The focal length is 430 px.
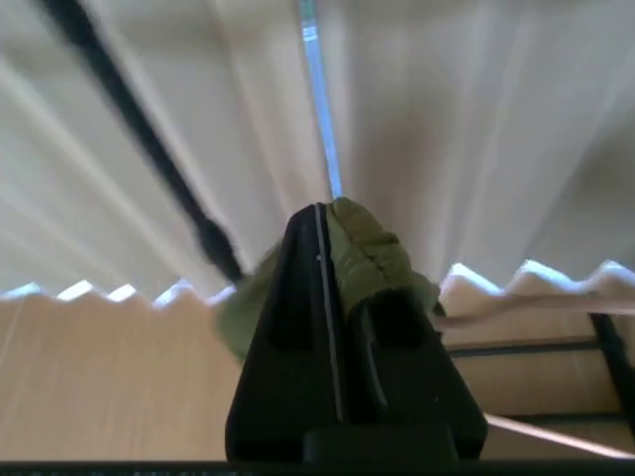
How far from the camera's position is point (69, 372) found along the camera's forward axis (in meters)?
1.190

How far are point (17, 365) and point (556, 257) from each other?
4.948 ft

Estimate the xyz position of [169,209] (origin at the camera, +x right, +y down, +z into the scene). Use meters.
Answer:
(-0.307, -0.059, 0.874)

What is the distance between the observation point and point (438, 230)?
89.8cm

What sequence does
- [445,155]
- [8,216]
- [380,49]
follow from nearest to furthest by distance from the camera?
[380,49] < [445,155] < [8,216]

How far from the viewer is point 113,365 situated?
1.182 m

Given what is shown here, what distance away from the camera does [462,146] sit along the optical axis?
0.683 meters

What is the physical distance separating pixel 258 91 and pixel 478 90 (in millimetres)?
304

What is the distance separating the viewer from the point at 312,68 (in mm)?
543

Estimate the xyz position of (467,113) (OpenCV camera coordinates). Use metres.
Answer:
(0.211, -0.177, 0.619)

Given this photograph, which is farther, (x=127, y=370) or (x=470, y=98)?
(x=127, y=370)

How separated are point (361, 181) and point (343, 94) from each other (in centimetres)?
21.2

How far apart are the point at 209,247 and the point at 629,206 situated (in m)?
0.819

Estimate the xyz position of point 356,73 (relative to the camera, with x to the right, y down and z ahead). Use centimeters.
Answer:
(4.9, -21.3, 55.9)

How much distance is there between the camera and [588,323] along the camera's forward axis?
3.623ft

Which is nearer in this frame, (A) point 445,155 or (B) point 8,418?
(A) point 445,155

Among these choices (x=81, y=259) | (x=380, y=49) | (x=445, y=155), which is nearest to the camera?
(x=380, y=49)

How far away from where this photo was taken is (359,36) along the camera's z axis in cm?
51.6

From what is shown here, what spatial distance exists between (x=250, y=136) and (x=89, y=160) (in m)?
0.283

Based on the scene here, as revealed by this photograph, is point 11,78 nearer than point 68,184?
Yes

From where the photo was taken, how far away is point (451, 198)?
0.803 m

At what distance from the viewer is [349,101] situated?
1.947ft

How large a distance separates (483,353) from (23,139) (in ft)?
3.581
